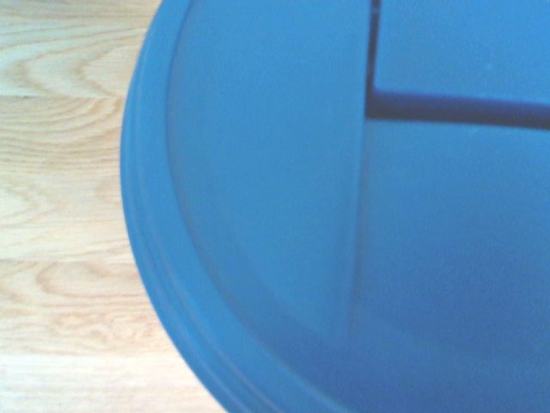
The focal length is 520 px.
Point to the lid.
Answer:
[343, 206]

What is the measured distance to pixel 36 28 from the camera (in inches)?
13.17

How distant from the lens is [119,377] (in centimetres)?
27.9

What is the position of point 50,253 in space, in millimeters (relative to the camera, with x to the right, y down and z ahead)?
(-127, 29, 296)

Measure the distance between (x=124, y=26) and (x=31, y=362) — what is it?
0.681ft

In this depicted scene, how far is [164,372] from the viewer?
0.279 meters

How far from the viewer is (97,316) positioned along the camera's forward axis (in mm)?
287

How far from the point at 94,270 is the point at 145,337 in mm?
47

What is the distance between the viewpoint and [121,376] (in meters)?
0.279

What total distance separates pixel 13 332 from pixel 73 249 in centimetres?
5.3

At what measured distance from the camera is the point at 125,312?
28.7cm

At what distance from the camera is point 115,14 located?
337mm

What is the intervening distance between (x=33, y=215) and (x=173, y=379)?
0.402 ft

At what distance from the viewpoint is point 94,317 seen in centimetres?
28.7

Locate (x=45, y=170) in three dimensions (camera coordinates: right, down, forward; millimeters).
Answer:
(-135, -18, 309)
